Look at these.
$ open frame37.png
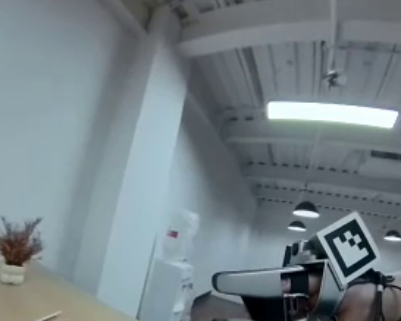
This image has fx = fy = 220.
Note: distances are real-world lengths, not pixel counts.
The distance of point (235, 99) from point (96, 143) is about two hundred fourteen centimetres.
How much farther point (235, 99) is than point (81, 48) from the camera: one hundred seventy-nine centimetres.
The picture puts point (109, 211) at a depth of one hundred twenty-three centimetres.
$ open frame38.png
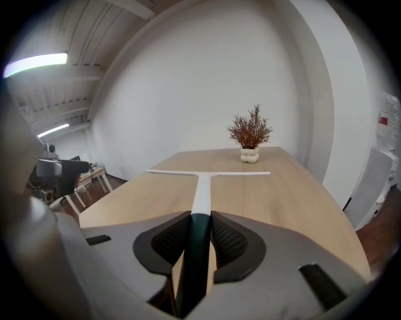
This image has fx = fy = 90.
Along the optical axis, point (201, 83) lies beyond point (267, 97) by fifteen centimetres.
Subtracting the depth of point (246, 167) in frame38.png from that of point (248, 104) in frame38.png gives nineteen centimetres.
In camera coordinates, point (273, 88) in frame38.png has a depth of fifty-one centimetres.
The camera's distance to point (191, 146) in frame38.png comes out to ninety-nine centimetres.
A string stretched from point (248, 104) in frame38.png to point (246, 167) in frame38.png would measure fifty-three centimetres.
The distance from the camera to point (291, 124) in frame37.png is three hundred twenty-three centimetres.
